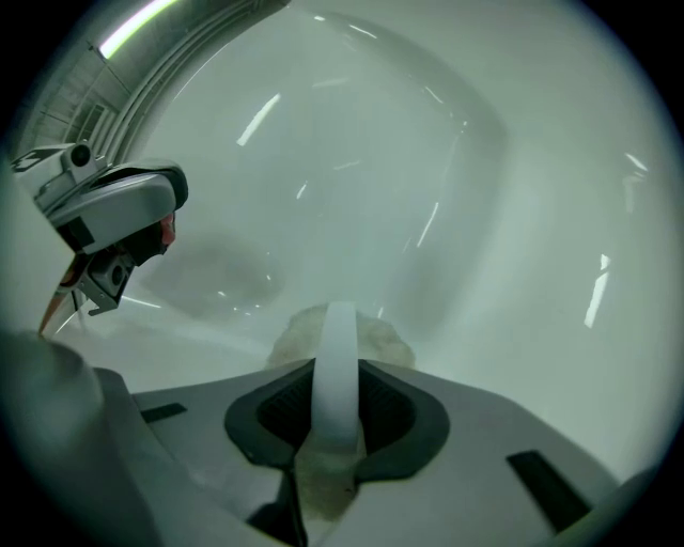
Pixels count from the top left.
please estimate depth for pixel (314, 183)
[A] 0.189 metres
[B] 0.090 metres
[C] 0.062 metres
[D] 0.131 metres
A

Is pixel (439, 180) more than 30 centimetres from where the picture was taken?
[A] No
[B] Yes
A

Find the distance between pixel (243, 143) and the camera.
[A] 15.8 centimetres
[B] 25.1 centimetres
A

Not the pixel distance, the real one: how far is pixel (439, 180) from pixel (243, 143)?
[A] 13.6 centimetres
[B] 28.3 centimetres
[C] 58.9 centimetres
B

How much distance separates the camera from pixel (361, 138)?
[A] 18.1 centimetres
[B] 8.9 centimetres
A

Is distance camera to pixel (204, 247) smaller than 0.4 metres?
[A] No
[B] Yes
B

